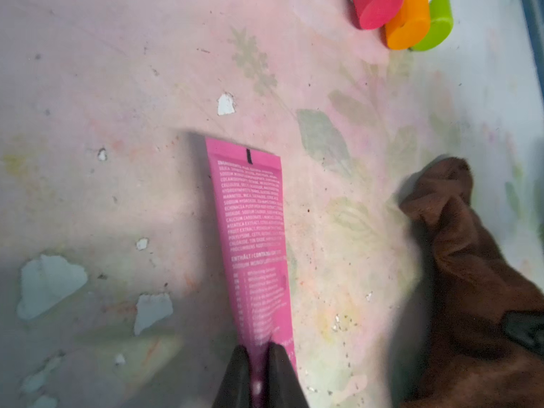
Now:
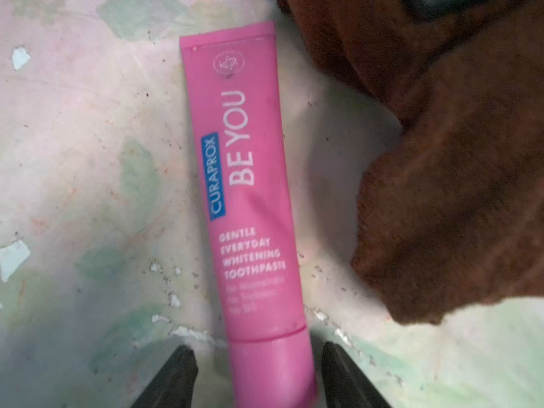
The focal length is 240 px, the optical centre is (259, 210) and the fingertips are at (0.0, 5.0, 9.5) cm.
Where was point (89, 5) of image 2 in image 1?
[292, 102]
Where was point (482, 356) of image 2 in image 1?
out of view
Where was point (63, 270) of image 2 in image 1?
[198, 342]
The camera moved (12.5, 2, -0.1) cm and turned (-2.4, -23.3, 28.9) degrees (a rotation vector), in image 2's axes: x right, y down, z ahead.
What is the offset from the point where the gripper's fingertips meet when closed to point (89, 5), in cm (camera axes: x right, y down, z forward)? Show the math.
Same point in image 1: (292, 102)
Lens distortion: small
Without the rotation = (292, 102) rotated by (2.4, 23.3, -28.9) degrees = (330, 50)
Shift in x = 330 − 89 = 241 px
Pixels from centre = 330 − 259 = 71 px
Depth = (focal length × move right − pixels from centre × move ahead) ÷ shift = (240 × 12.5 − 71 × (-0.1)) ÷ 241 = (3000 − (-7.1)) ÷ 241 = 3007.1 ÷ 241 = 12.5 cm
Right of the camera ≈ -8.8 cm
Down from the camera ≈ -10.0 cm
From the fingertips = (right, down, depth) − fingertips = (-8.8, -10.0, 12.5) − (0.0, 5.0, 9.5) = (-8.8, -15.0, 3.0) cm
Between the fingers? no
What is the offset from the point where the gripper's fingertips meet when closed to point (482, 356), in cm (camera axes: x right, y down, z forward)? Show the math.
Same point in image 1: out of view, so can't triangulate
Depth ≈ 9.7 cm
Right of the camera ≈ 9.1 cm
Down from the camera ≈ 5.5 cm
From the fingertips = (right, down, depth) − fingertips = (9.1, 5.5, 9.7) − (0.0, 5.0, 9.5) = (9.1, 0.5, 0.2) cm
Between the fingers? no
